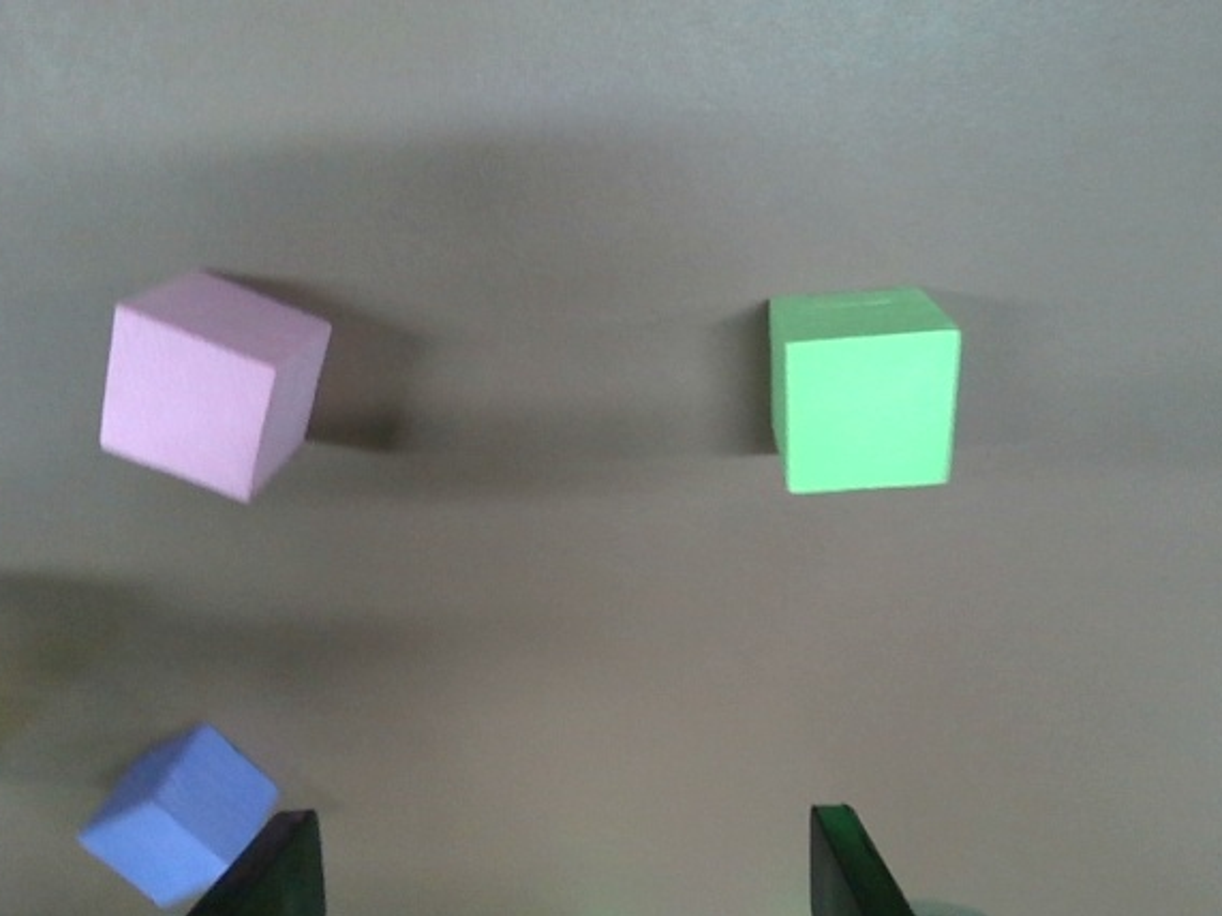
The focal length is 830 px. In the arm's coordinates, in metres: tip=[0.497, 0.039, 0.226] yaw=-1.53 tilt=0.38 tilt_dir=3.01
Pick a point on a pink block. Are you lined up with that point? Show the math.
Pink block: pixel (217, 364)
Where the gripper would land: (627, 406)
Error right in the image ~ -0.147 m
Error up in the image ~ 0.039 m
Image right, in the arm's axes = (cos(yaw), sin(yaw)) = (cos(-1.53), sin(-1.53)) = (0.041, -0.999)
Image up, in the arm's axes = (-sin(yaw), cos(yaw)) = (0.999, 0.041)
Move = error right * image right + error up * image up = -0.147 * (0.041, -0.999) + 0.039 * (0.999, 0.041) = (0.033, 0.148) m
Target = tip + move = (0.497, 0.039) + (0.033, 0.148) = (0.530, 0.187) m
Distance to move = sqrt(0.033**2 + 0.148**2) = 0.152 m
Lined up (within 0.02 m)? 0.152 >= 0.02, so no
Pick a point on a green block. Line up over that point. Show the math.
Green block: pixel (863, 362)
Where the gripper would land: (627, 406)
Error right in the image ~ 0.087 m
Error up in the image ~ 0.039 m
Image right, in the arm's axes = (cos(yaw), sin(yaw)) = (cos(-1.53), sin(-1.53)) = (0.041, -0.999)
Image up, in the arm's axes = (-sin(yaw), cos(yaw)) = (0.999, 0.041)
Move = error right * image right + error up * image up = 0.087 * (0.041, -0.999) + 0.039 * (0.999, 0.041) = (0.043, -0.085) m
Target = tip + move = (0.497, 0.039) + (0.043, -0.085) = (0.540, -0.046) m
Distance to move = sqrt(0.043**2 + (-0.085)**2) = 0.095 m
Already lined up (within 0.02 m)? 0.095 >= 0.02, so no
